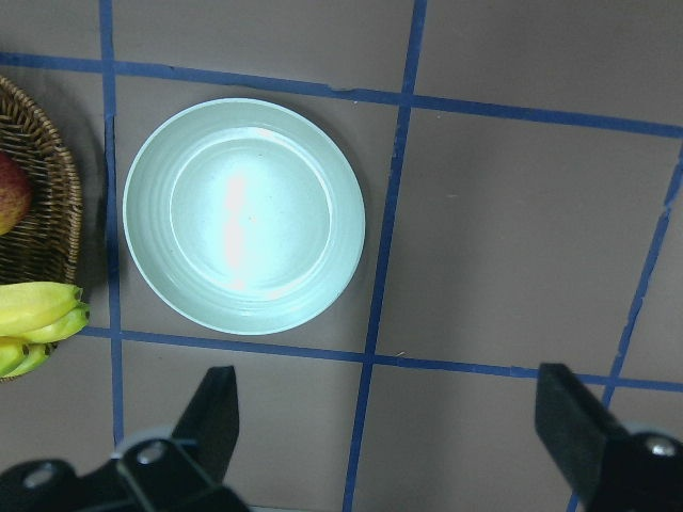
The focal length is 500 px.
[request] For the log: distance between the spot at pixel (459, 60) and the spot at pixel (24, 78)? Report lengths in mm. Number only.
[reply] 346
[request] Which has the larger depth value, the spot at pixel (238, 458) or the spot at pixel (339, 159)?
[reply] spot at pixel (238, 458)
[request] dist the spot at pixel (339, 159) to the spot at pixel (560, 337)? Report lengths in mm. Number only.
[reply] 269
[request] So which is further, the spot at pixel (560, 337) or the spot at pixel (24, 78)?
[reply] spot at pixel (560, 337)
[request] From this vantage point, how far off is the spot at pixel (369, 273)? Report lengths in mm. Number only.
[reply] 450
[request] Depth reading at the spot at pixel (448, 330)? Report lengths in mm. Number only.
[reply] 468
